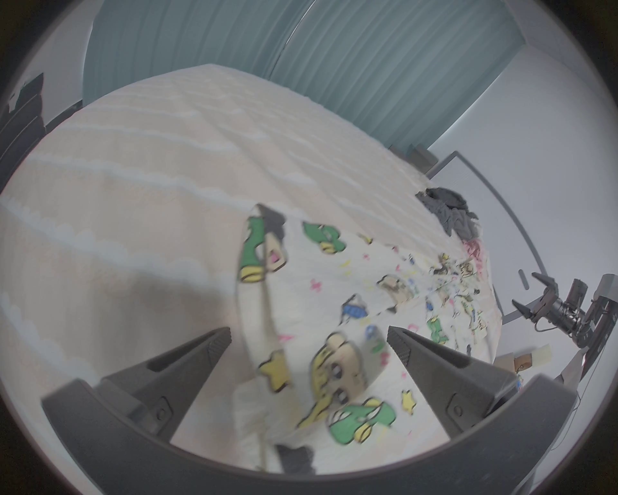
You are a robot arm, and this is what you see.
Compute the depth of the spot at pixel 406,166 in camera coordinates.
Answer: 39.7in
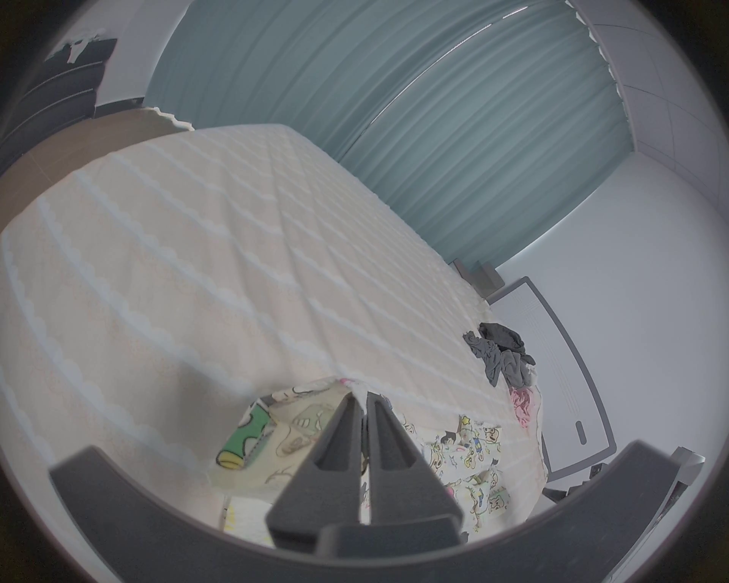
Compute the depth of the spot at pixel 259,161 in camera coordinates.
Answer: 15.6in
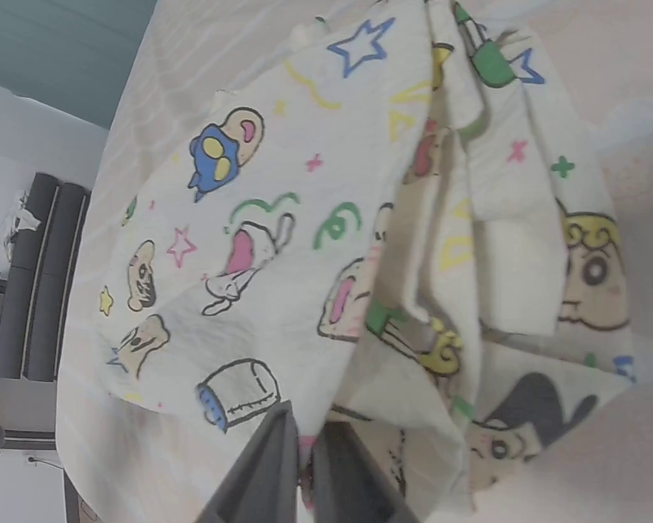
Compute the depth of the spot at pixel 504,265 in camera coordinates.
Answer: 3.7in
